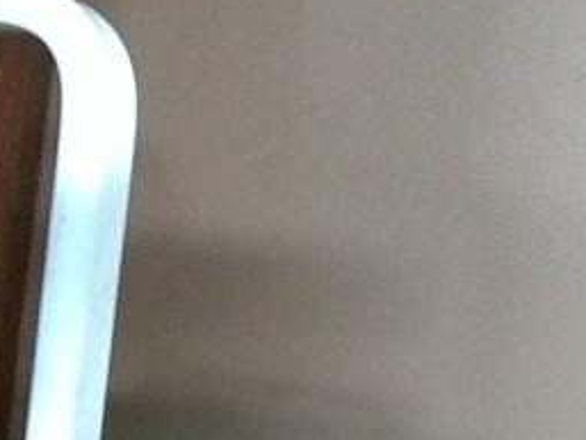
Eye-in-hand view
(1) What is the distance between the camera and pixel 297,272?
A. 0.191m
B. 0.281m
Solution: B
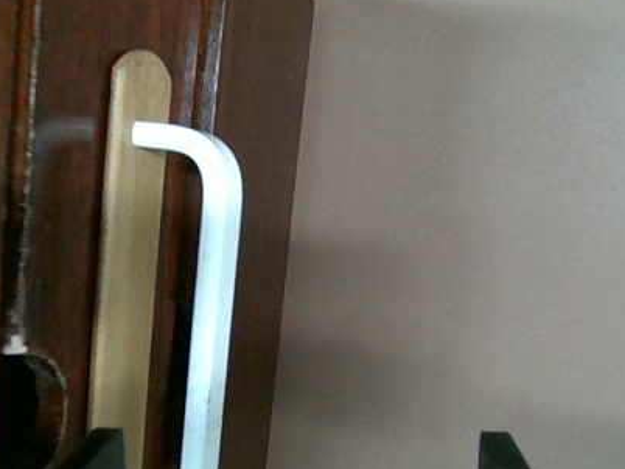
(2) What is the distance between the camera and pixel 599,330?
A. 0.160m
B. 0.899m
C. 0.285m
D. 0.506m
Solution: C
